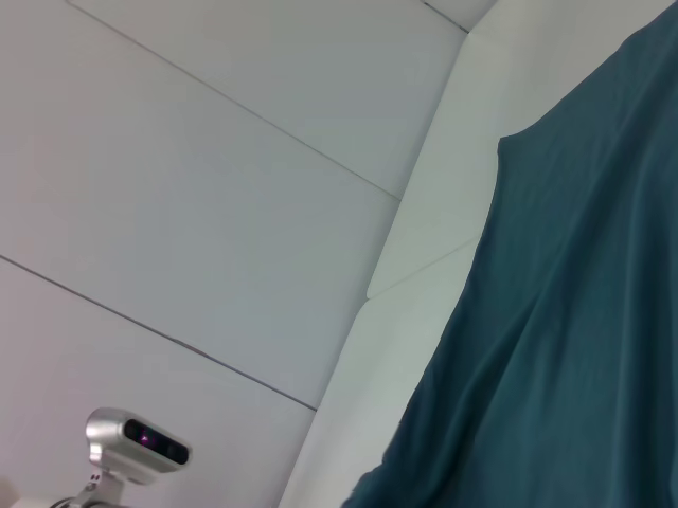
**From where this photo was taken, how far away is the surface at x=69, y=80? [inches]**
Approximately 38.2 inches.

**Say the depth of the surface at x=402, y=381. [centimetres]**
Approximately 71.7 centimetres.

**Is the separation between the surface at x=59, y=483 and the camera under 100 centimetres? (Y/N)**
Y.

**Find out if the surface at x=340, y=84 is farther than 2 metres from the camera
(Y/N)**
N.

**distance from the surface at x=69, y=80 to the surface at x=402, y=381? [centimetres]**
Approximately 67.3 centimetres.

